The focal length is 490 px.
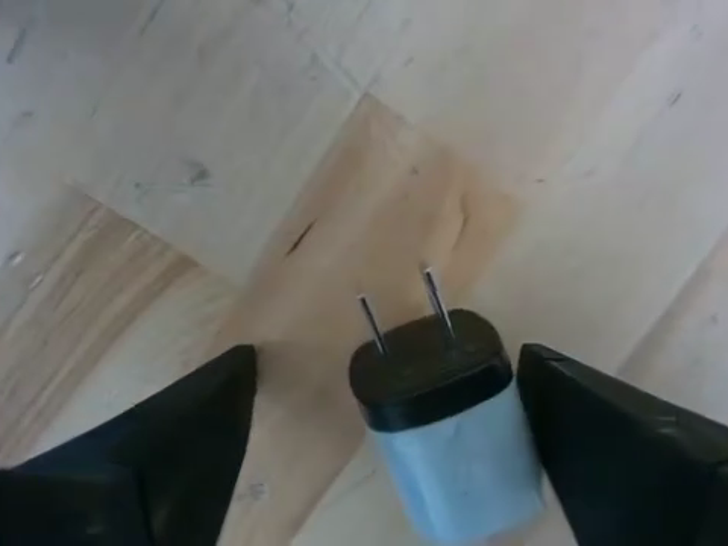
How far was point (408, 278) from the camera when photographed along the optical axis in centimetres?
10.6

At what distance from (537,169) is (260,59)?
0.200 ft

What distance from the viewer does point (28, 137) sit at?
0.090 meters

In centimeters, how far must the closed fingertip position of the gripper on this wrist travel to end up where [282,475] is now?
3.7

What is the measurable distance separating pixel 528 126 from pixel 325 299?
0.056 meters

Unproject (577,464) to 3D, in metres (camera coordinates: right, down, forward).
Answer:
(0.037, 0.033, 0.085)

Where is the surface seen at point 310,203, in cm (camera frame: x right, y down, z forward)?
(-1.1, -1.4, 10.0)

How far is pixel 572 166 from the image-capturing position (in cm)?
10.7

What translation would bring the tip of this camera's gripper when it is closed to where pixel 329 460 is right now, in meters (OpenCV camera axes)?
(-0.014, 0.023, 0.003)

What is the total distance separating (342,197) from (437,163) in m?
0.021

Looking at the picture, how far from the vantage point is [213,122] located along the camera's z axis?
3.71 inches

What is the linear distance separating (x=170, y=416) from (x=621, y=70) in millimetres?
109

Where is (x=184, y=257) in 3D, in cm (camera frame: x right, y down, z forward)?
(-3.7, -0.3, 9.9)

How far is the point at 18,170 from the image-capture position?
3.58 inches

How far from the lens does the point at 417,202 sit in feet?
0.338

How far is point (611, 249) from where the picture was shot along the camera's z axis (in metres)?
0.112

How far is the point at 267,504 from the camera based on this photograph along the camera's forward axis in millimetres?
114

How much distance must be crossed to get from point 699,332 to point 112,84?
5.51 inches

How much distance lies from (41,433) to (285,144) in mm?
81

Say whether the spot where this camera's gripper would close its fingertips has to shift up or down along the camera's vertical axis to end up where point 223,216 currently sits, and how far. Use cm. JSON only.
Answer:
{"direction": "up", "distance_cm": 3.2}

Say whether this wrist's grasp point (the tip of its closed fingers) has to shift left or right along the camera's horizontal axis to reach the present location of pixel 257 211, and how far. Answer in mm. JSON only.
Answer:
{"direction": "left", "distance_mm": 28}

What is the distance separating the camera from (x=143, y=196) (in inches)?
3.74
